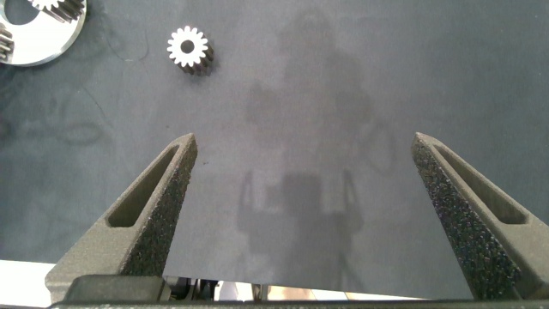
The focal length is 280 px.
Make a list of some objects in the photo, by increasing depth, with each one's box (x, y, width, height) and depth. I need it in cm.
- small metal gear: [167, 26, 47, 49]; 29.5 cm
- round silver metal plate: [0, 0, 87, 66]; 30.5 cm

